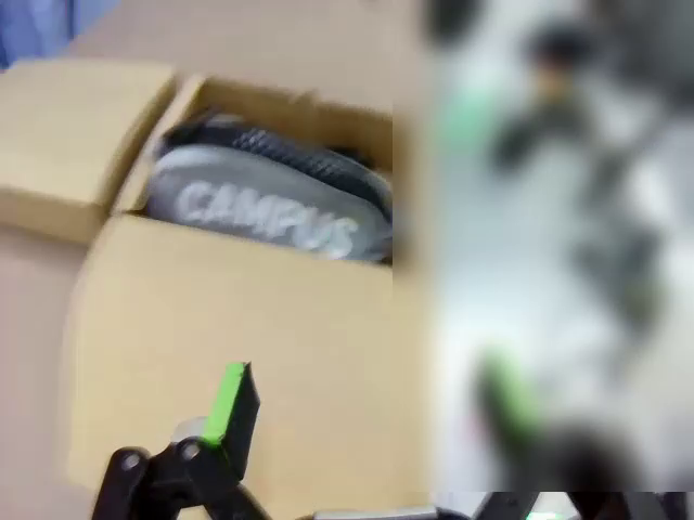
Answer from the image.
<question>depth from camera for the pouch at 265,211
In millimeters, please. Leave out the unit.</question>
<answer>315</answer>
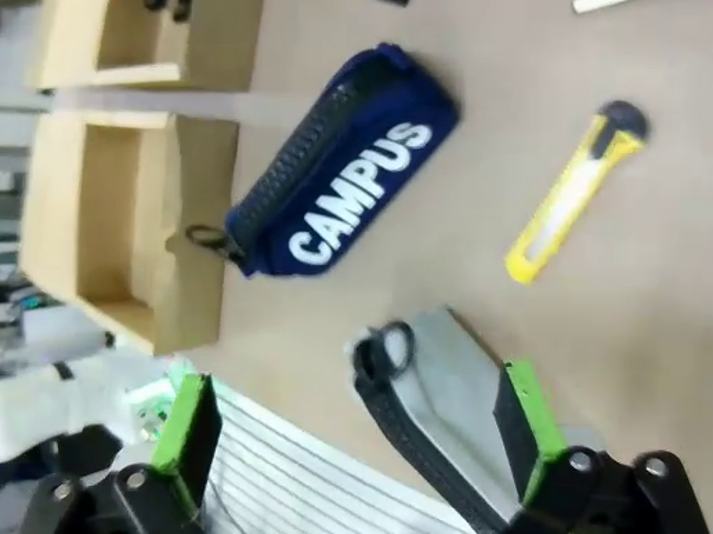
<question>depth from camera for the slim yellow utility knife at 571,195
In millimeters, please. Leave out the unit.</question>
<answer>320</answer>
